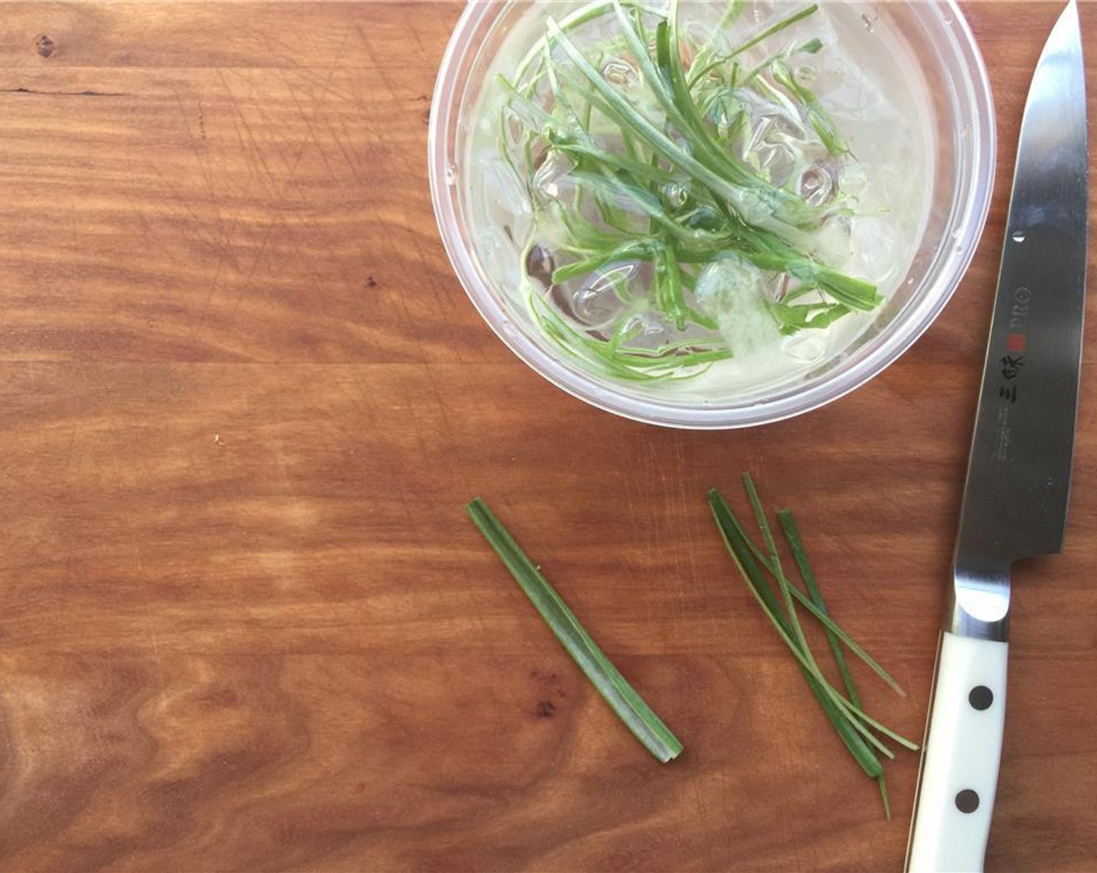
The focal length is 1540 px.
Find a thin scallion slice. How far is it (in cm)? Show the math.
Location: (795, 636)
Endpoints: (715, 491), (890, 817)
Size in pixels = √((890 − 715)² + (817 − 491)²) = 370 px
Physical size ≈ 8.1 cm
Distance = focal length × physical size ÷ size in pixels = 1540 × 8.1 ÷ 370 = 33.7 cm
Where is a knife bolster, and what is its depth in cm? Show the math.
Location: (978, 605)
Endpoints: (978, 638), (981, 571)
Size in pixels = √((981 − 978)² + (638 − 571)²) = 67 px
Physical size ≈ 1.4 cm
Distance = focal length × physical size ÷ size in pixels = 1540 × 1.4 ÷ 67 = 32.2 cm
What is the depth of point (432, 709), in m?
0.344
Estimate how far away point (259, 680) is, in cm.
34.4
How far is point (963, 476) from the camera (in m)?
0.340
